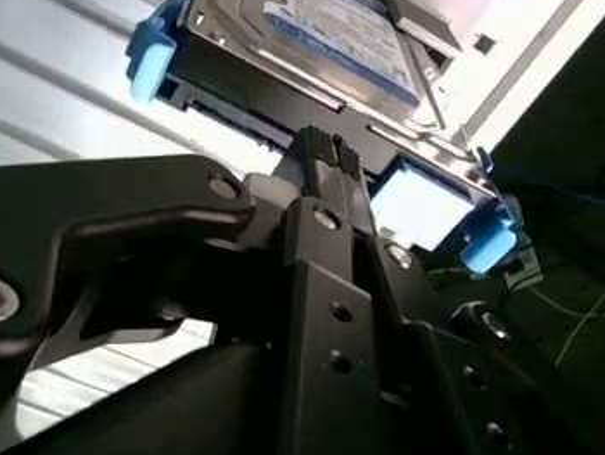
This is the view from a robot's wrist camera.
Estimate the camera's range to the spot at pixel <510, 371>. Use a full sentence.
Relative to the camera, the spot at pixel <510, 371> sits at a depth of 0.113 m.
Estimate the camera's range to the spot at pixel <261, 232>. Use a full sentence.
Relative to the camera, the spot at pixel <261, 232> sits at a depth of 0.120 m.
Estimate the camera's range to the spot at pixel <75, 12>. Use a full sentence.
Relative to the camera, the spot at pixel <75, 12> sits at a depth of 0.317 m.
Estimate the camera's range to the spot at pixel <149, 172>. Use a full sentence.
Relative to the camera, the spot at pixel <149, 172> sits at a depth of 0.107 m.
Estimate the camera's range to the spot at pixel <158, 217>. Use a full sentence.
Relative to the camera, the spot at pixel <158, 217> sits at a depth of 0.100 m.
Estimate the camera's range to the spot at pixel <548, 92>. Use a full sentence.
Relative to the camera, the spot at pixel <548, 92> sits at a depth of 1.232 m.
